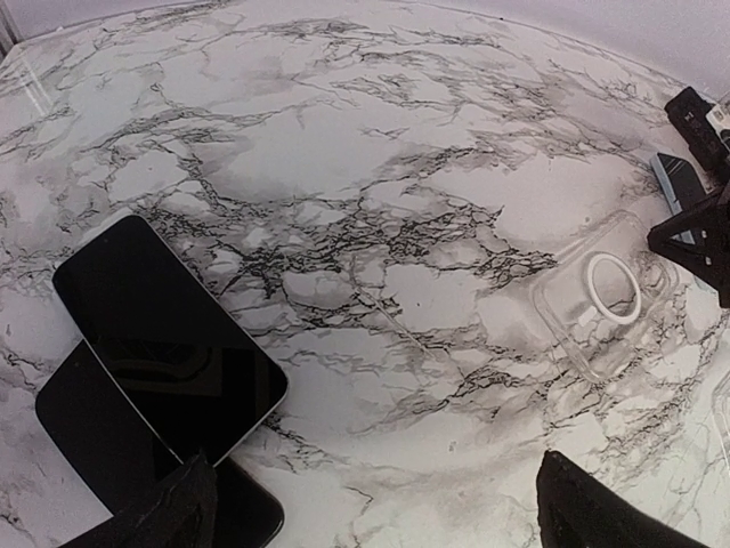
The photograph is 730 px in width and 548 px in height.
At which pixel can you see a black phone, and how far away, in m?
(108, 451), 0.155 m

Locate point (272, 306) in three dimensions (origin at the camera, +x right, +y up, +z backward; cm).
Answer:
(-5.5, -1.4, -20.7)

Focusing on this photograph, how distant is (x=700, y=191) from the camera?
0.30 metres

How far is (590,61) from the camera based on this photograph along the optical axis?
1.221ft

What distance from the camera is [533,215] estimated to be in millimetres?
258

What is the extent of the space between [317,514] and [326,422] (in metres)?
0.05

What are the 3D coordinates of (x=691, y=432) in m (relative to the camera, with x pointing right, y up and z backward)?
(0.250, -0.118, -0.214)

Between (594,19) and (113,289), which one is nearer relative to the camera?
(113,289)

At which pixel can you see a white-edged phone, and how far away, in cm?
(165, 337), 17.8 cm

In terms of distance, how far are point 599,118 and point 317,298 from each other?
1.105 ft

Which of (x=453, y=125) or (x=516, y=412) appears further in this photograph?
(x=453, y=125)

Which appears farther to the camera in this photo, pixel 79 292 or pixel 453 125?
pixel 453 125

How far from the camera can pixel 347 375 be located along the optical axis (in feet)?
0.66

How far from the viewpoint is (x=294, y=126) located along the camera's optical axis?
0.26 m

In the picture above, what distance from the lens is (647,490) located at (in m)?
0.19

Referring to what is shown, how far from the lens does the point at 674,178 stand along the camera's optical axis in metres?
0.30

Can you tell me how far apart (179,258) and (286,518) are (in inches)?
6.18

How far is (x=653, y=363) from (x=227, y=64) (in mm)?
413

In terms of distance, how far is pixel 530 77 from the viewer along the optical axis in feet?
1.07
